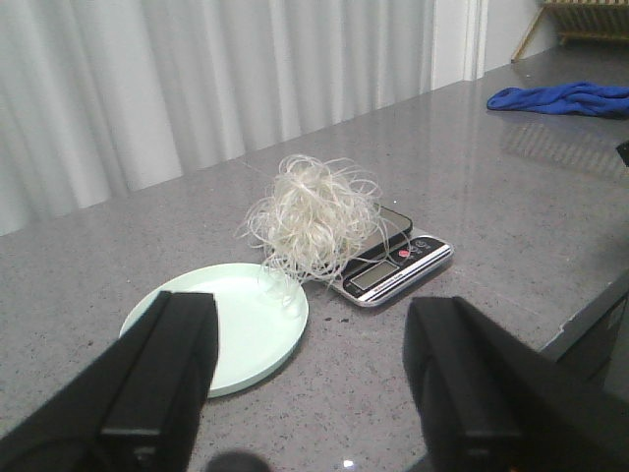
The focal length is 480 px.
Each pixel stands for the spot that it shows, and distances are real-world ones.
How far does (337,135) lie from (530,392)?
0.923 metres

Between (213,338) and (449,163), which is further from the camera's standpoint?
(449,163)

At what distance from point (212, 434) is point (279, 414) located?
54 mm

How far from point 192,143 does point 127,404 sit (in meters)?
0.845

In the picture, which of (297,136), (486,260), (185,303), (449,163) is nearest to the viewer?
(185,303)

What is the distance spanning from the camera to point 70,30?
71.2 cm

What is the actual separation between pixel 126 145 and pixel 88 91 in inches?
3.90

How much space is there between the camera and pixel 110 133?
802 mm

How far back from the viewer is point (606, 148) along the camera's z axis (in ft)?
2.620

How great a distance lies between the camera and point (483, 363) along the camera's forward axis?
9.0cm

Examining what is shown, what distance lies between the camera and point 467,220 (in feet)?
2.095

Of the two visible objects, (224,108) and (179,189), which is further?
(224,108)

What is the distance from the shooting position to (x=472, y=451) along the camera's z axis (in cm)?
7.7

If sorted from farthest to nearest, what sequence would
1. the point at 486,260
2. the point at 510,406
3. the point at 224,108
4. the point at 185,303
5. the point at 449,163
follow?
the point at 224,108 > the point at 449,163 > the point at 486,260 > the point at 185,303 > the point at 510,406

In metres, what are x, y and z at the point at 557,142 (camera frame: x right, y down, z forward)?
(0.420, -0.125, 0.843)

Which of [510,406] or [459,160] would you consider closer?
[510,406]

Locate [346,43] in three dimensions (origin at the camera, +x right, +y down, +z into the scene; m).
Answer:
(0.065, -0.356, 1.009)

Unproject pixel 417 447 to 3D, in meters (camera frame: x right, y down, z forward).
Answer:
(0.075, 0.173, 0.360)

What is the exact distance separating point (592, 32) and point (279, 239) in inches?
52.80

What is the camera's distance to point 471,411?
0.262 feet

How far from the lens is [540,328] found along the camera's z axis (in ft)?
1.488

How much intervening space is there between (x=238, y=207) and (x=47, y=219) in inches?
11.78

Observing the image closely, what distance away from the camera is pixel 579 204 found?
65.0cm
